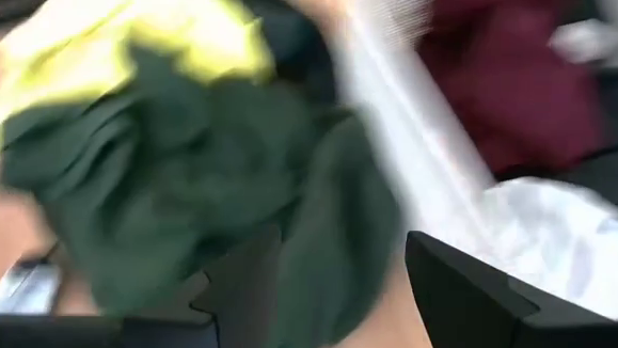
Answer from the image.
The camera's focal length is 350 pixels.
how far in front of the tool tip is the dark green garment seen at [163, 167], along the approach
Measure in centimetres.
About 15.2 centimetres
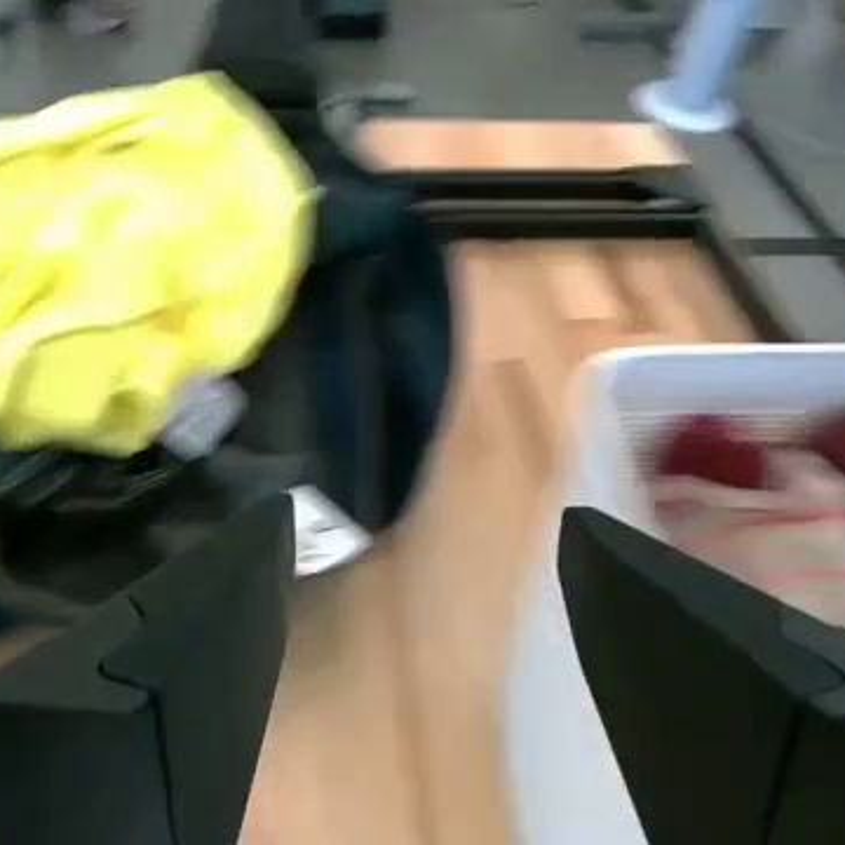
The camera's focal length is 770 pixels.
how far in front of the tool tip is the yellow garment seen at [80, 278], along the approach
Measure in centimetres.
About 25.3 centimetres
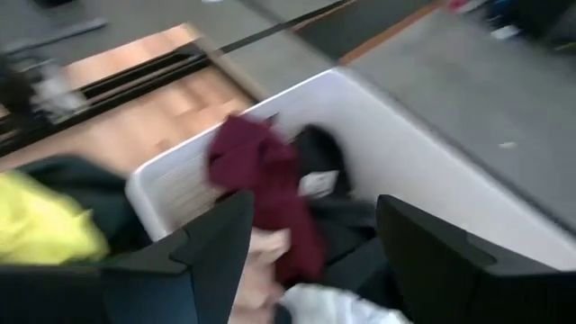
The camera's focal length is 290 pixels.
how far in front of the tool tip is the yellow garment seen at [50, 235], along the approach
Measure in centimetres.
About 15.5 centimetres
